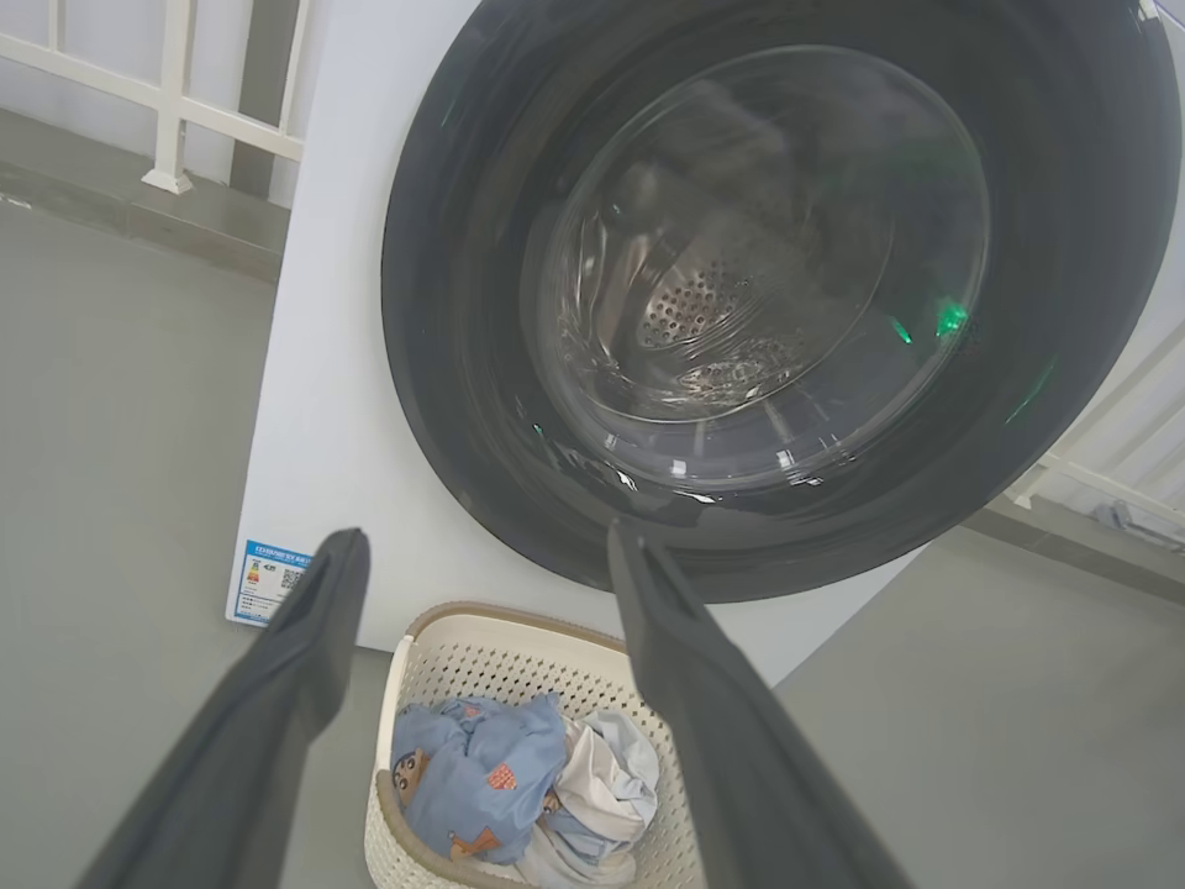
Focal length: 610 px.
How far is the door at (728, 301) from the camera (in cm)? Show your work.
Physical size: about 46.2 cm
Edge pixels: (382, 301), (1144, 301)
Apparent size = 1144 - 382 = 762 px
Depth = focal length * physical size / apparent size = 610 * 46.2 / 762 = 37.0 cm
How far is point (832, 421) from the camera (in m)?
0.48
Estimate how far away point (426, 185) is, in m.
0.33
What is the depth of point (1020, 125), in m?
0.33
